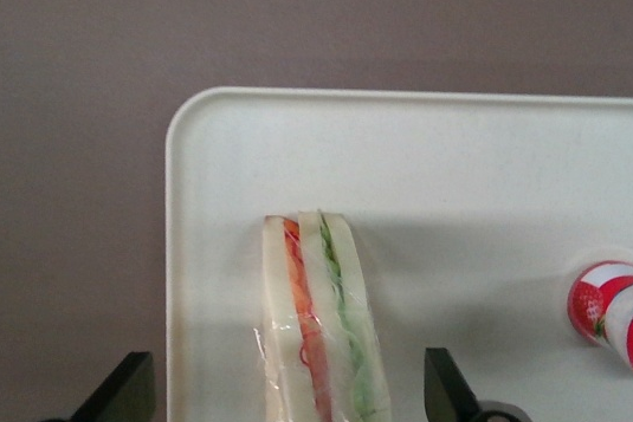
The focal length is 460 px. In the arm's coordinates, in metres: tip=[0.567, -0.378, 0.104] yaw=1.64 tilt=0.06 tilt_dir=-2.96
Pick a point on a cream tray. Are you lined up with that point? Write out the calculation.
Cream tray: pixel (470, 171)
Going straight down, the gripper lands at: (291, 309)
Gap right in the picture ~ 0.098 m
Gap up in the picture ~ 0.050 m
Picture right, in the arm's axes = (cos(yaw), sin(yaw)) = (cos(1.64), sin(1.64)) = (-0.069, 0.998)
Picture up, in the arm's axes = (-sin(yaw), cos(yaw)) = (-0.998, -0.069)
Move = gap right * picture right + gap up * picture up = 0.098 * (-0.069, 0.998) + 0.050 * (-0.998, -0.069) = (-0.057, 0.094) m
New position = tip + move = (0.567, -0.378) + (-0.057, 0.094) = (0.510, -0.284) m
Length of the move = sqrt((-0.057)**2 + 0.094**2) = 0.110 m
Lined up (within 0.02 m)? 0.110 >= 0.02, so no
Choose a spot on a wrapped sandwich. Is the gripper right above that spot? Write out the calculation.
Wrapped sandwich: pixel (323, 346)
Going straight down, the gripper lands at: (291, 309)
Gap right in the picture ~ 0.013 m
Gap up in the picture ~ -0.011 m
Picture right, in the arm's axes = (cos(yaw), sin(yaw)) = (cos(1.64), sin(1.64)) = (-0.069, 0.998)
Picture up, in the arm's axes = (-sin(yaw), cos(yaw)) = (-0.998, -0.069)
Move = gap right * picture right + gap up * picture up = 0.013 * (-0.069, 0.998) + (-0.011) * (-0.998, -0.069) = (0.010, 0.014) m
New position = tip + move = (0.567, -0.378) + (0.010, 0.014) = (0.577, -0.364) m
Length of the move = sqrt(0.010**2 + 0.014**2) = 0.017 m
Lined up (within 0.02 m)? 0.017 < 0.02, so yes
